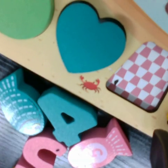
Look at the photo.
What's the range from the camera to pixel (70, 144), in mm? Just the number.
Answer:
132
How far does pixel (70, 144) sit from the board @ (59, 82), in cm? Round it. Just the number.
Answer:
4
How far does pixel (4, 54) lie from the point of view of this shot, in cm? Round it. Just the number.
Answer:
12
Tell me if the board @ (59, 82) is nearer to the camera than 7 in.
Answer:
yes
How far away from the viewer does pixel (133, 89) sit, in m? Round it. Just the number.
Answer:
0.13
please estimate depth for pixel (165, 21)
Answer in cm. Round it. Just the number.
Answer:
11
